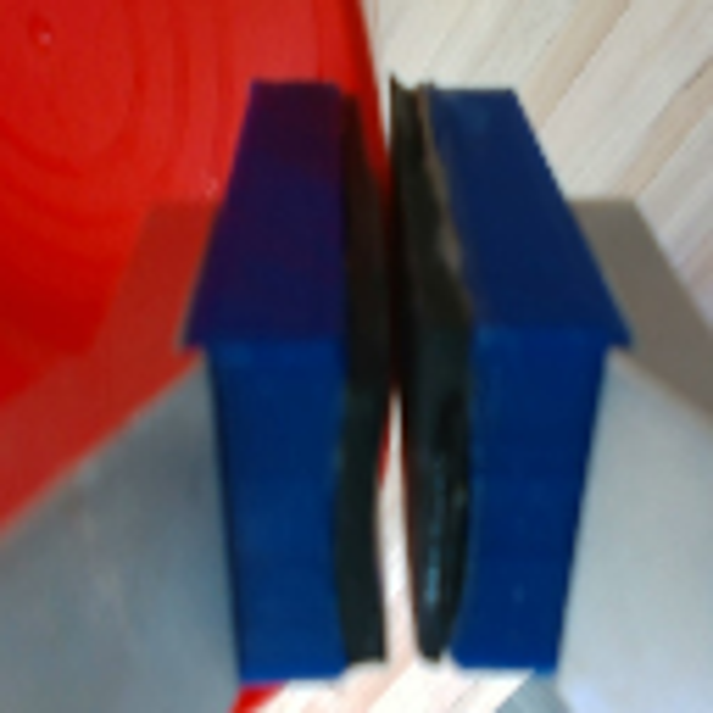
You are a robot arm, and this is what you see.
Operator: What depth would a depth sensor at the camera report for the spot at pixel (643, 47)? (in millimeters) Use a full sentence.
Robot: Measured from the camera, the spot at pixel (643, 47) is 491mm away.
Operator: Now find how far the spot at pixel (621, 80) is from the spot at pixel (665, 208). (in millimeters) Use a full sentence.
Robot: The vector from the spot at pixel (665, 208) to the spot at pixel (621, 80) has a length of 88mm.
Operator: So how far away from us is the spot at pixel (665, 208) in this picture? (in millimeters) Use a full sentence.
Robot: From where the picture was taken, the spot at pixel (665, 208) is about 538mm away.
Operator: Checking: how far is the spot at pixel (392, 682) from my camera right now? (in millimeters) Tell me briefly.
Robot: The scene depth at the spot at pixel (392, 682) is 748mm.
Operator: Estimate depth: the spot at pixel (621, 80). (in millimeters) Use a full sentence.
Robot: Measured from the camera, the spot at pixel (621, 80) is 500mm away.
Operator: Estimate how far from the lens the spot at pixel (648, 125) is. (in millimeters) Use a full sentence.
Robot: The estimated depth of the spot at pixel (648, 125) from the camera is 512mm.
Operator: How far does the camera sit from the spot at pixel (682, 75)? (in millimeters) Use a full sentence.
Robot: As far as I can tell, the spot at pixel (682, 75) is 497mm from the camera.
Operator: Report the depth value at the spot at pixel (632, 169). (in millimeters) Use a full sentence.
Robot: The spot at pixel (632, 169) appears at a camera distance of 526mm.
